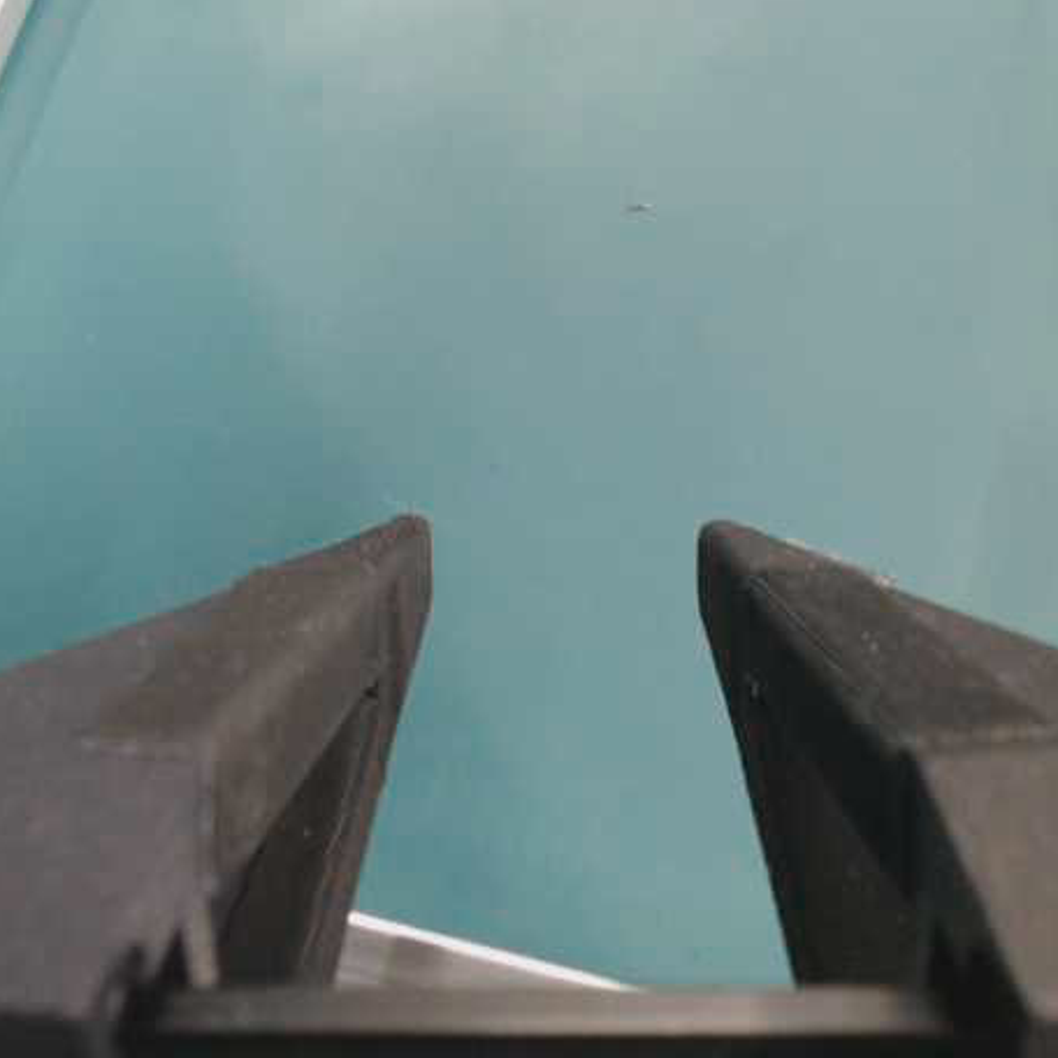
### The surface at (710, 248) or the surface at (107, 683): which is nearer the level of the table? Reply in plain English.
It's the surface at (710, 248).

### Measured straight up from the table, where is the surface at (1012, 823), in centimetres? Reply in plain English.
Its height is 16.3cm.

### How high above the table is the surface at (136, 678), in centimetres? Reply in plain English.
It's 14.8cm up.

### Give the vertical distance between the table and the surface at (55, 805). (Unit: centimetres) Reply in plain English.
Its height is 16.0cm.

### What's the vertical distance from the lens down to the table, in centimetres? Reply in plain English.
The camera is at 22.5cm.

